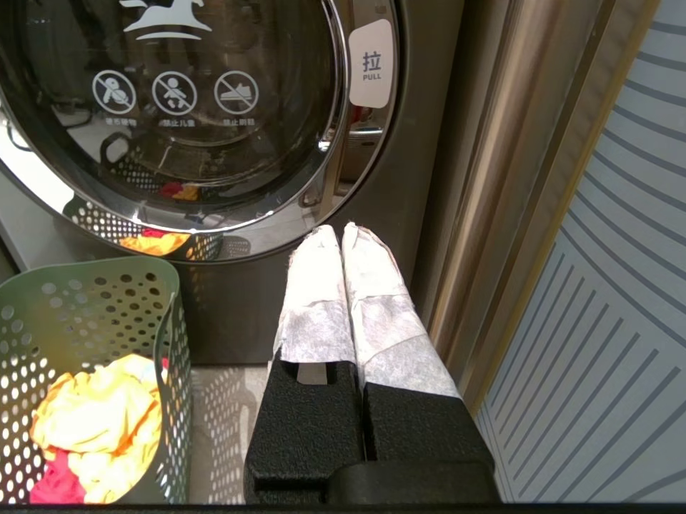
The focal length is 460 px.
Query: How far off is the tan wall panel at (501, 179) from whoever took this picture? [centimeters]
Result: about 58.6 centimeters
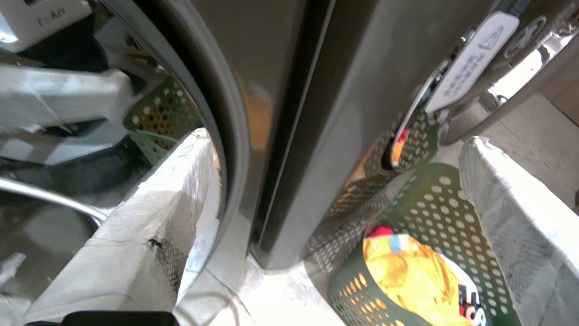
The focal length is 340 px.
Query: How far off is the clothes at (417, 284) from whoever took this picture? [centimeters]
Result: about 61.3 centimeters
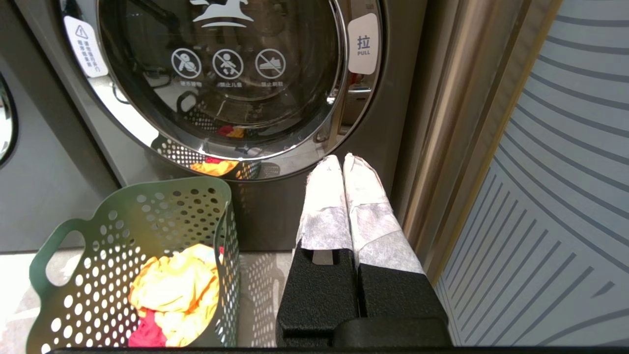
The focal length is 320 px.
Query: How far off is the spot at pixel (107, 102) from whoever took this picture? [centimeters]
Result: about 57.2 centimeters
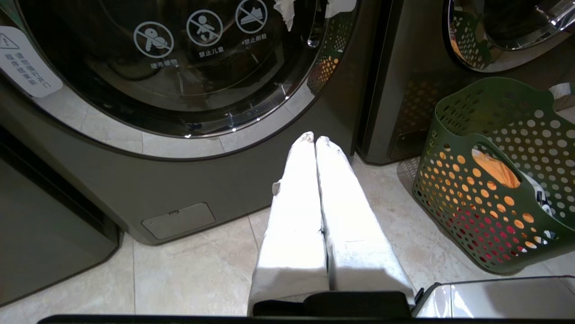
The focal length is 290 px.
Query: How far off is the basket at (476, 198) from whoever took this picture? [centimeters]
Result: about 60.6 centimeters
